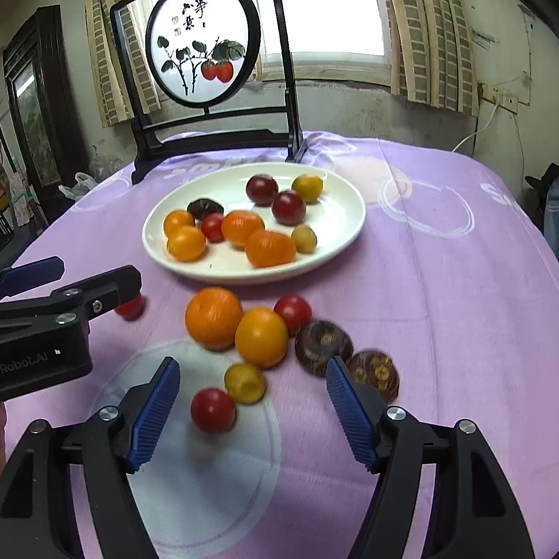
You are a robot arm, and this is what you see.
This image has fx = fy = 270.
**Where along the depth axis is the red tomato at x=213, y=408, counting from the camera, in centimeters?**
15.0 cm

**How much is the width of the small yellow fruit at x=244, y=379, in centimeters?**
2.7 cm

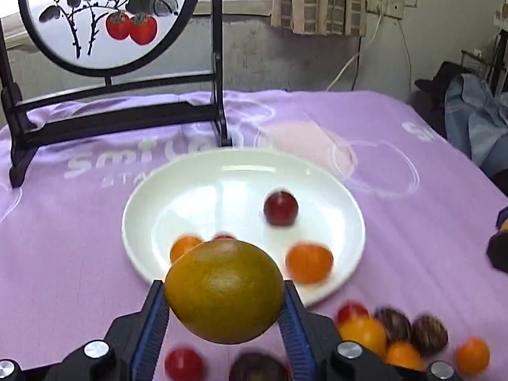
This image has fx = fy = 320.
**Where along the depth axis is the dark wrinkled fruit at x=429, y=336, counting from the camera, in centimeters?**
22.3 cm

